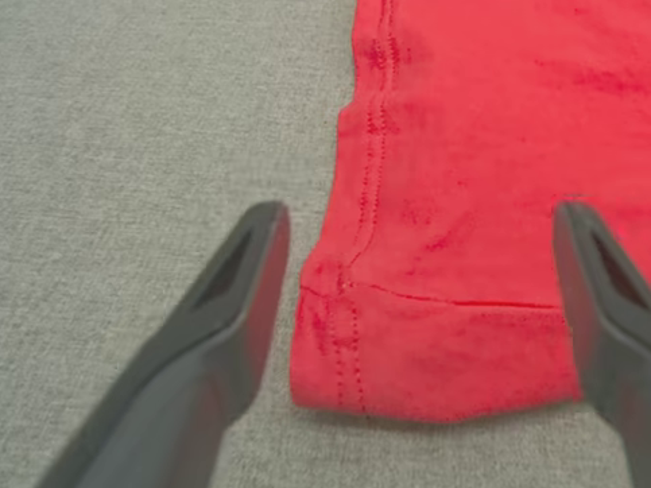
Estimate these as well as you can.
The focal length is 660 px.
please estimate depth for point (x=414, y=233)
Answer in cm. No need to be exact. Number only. 19
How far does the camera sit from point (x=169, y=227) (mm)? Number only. 218
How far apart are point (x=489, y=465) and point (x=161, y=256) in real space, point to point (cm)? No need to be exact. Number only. 11
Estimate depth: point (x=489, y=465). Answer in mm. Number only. 162
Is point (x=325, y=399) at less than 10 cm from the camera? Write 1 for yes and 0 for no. 0
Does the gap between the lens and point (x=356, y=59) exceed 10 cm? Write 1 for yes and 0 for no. 1
